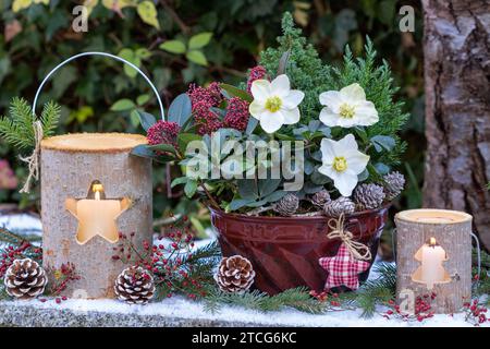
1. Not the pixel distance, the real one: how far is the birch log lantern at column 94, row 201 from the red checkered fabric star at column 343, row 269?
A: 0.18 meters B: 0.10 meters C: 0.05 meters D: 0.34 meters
D: 0.34 meters
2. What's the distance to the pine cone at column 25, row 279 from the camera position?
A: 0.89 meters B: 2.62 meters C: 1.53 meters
C: 1.53 meters
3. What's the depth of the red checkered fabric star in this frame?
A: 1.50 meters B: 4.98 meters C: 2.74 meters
A: 1.50 meters
